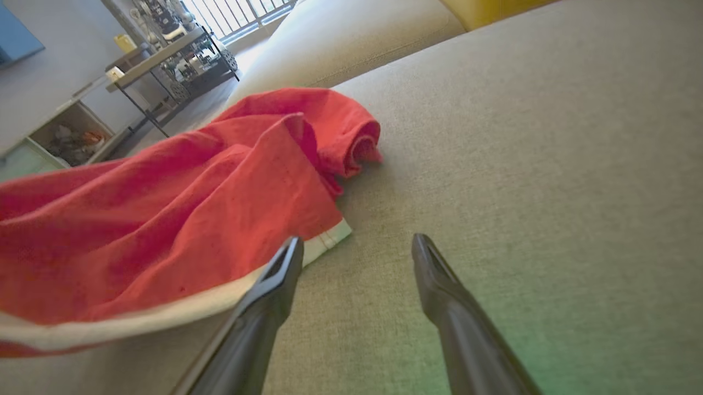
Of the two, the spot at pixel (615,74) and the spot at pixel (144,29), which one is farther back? the spot at pixel (144,29)
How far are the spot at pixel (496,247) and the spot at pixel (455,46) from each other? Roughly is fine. 26 centimetres
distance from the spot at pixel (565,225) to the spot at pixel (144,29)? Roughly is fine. 315 centimetres
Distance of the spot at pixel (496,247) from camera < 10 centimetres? nope
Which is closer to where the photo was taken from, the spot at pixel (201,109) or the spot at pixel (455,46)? the spot at pixel (455,46)
